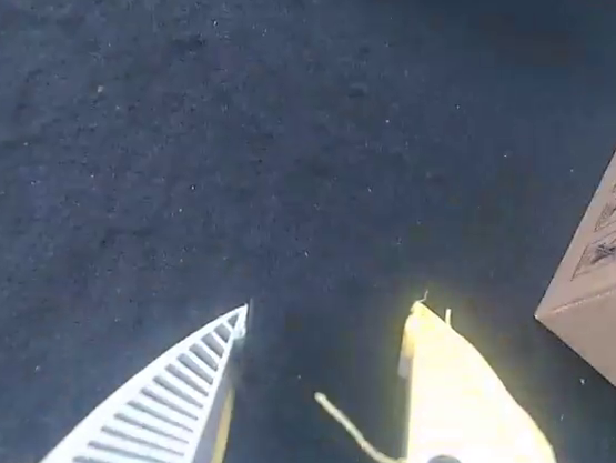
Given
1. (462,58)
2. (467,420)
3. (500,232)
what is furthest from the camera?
(462,58)

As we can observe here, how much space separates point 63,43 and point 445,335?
191mm

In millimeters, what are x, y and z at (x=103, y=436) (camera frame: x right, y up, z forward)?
(-33, -33, 81)

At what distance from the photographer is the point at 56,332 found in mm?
163

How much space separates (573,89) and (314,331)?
0.219 m

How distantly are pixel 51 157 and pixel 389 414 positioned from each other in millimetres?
156

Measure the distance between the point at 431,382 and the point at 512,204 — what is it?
0.534ft

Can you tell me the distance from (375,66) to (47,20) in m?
0.149

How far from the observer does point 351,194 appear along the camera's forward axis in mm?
219

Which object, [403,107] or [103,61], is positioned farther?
[403,107]

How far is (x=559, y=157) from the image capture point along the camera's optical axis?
0.872 ft

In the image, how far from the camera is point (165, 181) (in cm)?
19.7

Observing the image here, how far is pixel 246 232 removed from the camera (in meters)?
0.197

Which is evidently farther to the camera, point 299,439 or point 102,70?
point 102,70

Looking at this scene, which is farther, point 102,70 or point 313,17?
point 313,17

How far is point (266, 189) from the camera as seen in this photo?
0.682 ft

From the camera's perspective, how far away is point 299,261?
0.651 feet

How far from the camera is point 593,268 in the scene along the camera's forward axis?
202 millimetres

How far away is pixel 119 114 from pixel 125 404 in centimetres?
14.4

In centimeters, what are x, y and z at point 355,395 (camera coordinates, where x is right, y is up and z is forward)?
(1.7, -6.0, 18.2)

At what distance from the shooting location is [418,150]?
0.240 meters

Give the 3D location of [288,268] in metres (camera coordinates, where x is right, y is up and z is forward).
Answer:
(-0.008, -0.014, 0.196)

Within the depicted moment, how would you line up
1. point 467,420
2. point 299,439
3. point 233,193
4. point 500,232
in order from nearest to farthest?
point 467,420 → point 299,439 → point 233,193 → point 500,232
